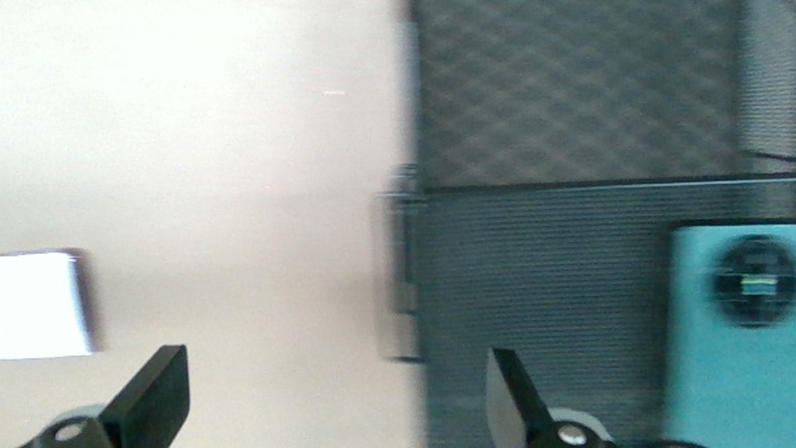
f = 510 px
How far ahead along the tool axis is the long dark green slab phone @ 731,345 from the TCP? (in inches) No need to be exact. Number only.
3
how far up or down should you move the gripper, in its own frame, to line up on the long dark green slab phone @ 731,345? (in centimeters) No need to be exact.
down: 3
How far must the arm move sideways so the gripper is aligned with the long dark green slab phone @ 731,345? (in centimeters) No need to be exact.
right: 18
